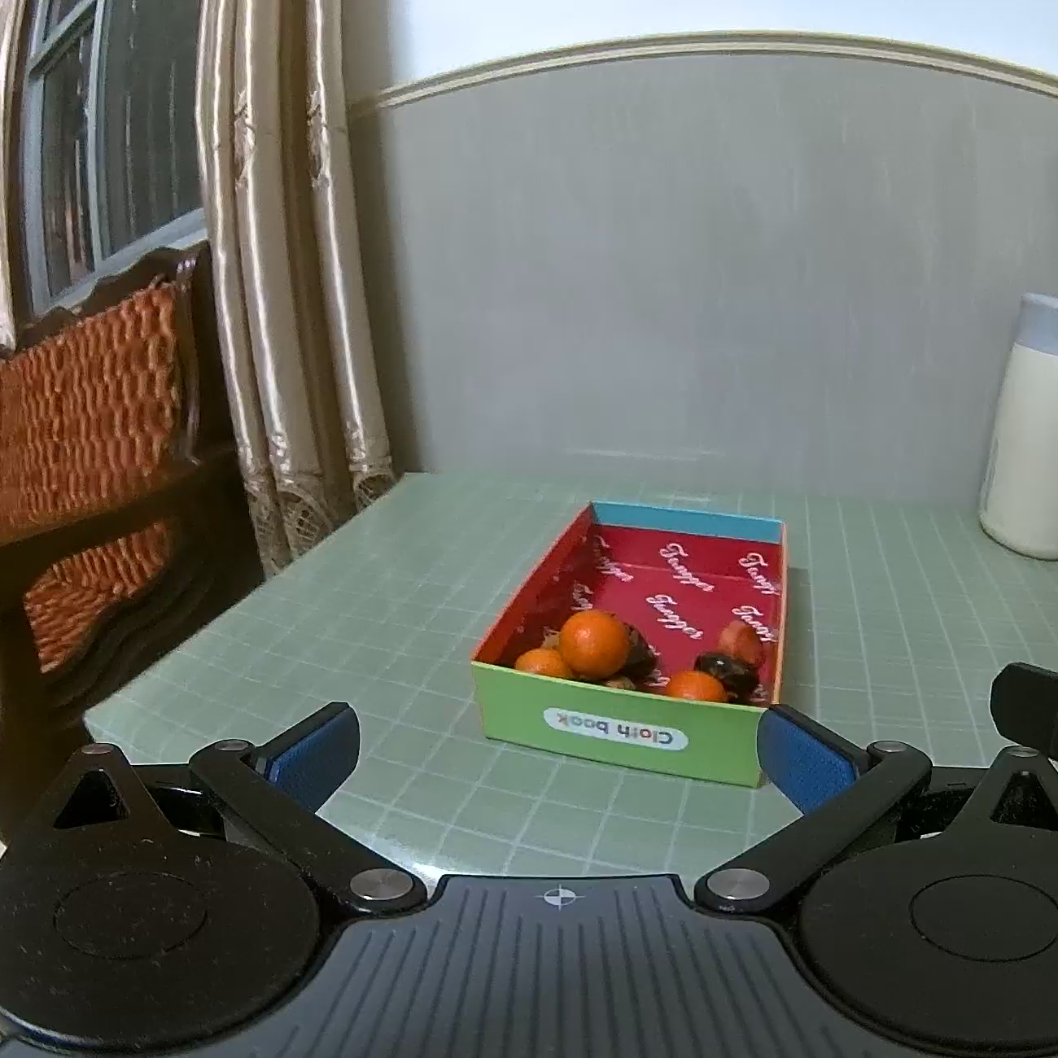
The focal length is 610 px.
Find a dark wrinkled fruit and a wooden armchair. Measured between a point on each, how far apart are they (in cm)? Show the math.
Dark wrinkled fruit: at (739, 677), depth ≈ 33.7 cm
Wooden armchair: at (97, 449), depth ≈ 82.8 cm
Offset in the image plane ≈ 94.6 cm
Depth offset = 82.8 - 33.7 = 49.1 cm
Total distance = √(offset in the image plane² + depth offset²) = √(94.6² + 49.1²) = 106.6 cm
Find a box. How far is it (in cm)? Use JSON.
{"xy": [680, 574], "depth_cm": 50.4}
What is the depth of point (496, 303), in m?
0.71
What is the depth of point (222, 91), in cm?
51.4
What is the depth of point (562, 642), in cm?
35.1
